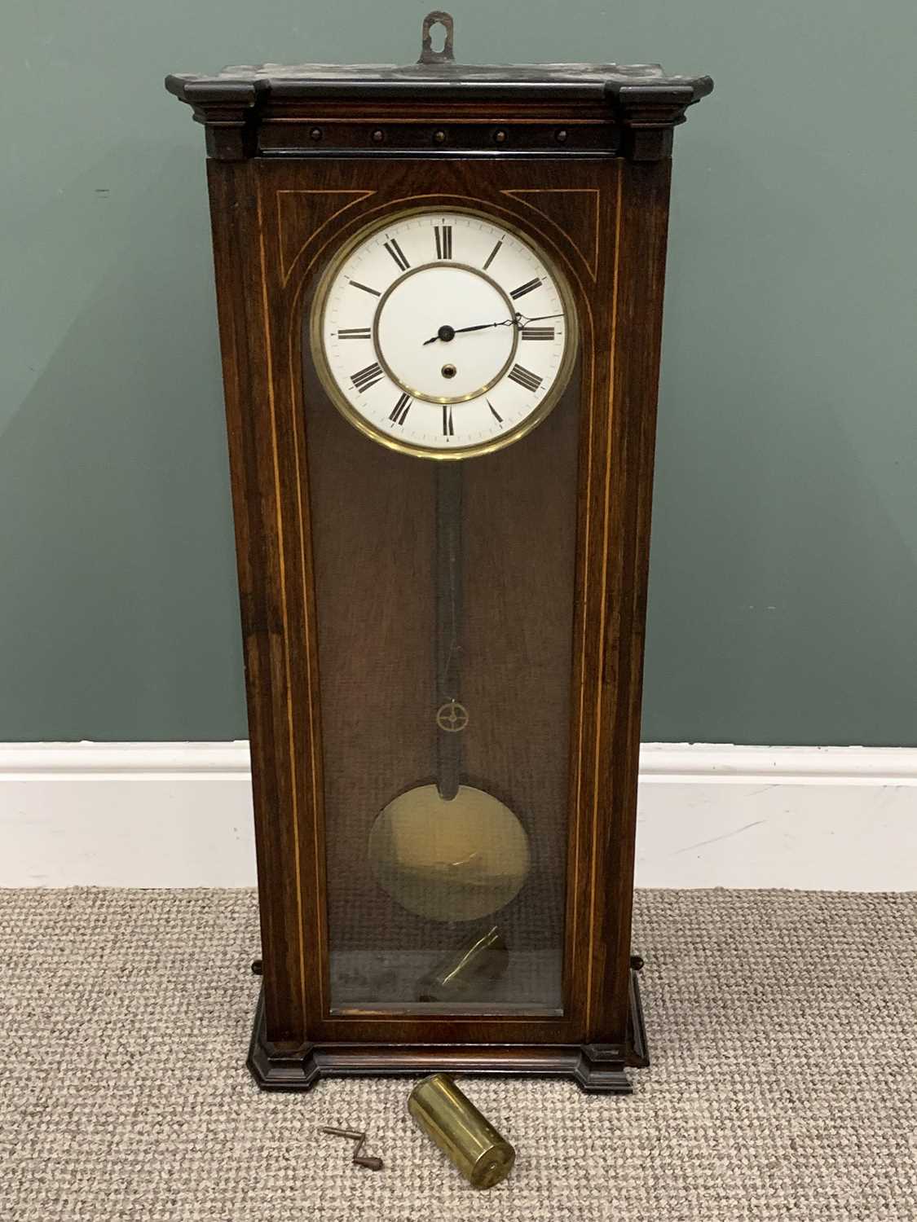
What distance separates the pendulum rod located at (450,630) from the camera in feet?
Roughly 5.2ft.
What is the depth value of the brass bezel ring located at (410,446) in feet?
Roughly 4.9ft.
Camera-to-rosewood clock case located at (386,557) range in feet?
Roughly 5.1ft.
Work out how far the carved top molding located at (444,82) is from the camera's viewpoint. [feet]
Roughly 4.6ft.
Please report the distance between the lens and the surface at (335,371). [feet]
Roughly 4.9ft.
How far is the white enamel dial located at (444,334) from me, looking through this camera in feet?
Roughly 4.8ft.
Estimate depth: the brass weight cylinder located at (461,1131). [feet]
Roughly 5.3ft.
